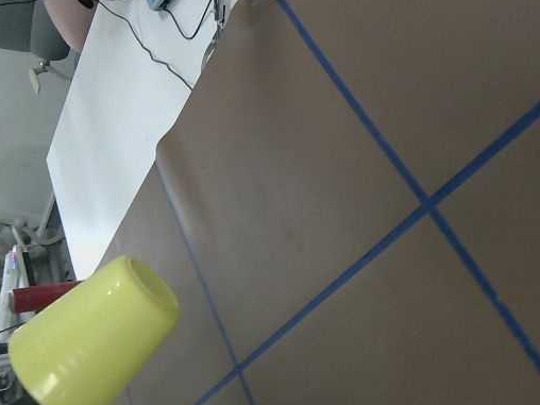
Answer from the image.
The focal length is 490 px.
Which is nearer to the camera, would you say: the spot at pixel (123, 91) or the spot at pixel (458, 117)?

The spot at pixel (458, 117)

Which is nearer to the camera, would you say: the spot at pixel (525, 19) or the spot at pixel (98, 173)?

The spot at pixel (525, 19)

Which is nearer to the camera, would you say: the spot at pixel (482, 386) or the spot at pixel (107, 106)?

The spot at pixel (482, 386)

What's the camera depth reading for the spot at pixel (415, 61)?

473 mm

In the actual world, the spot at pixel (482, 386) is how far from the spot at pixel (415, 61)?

304 mm

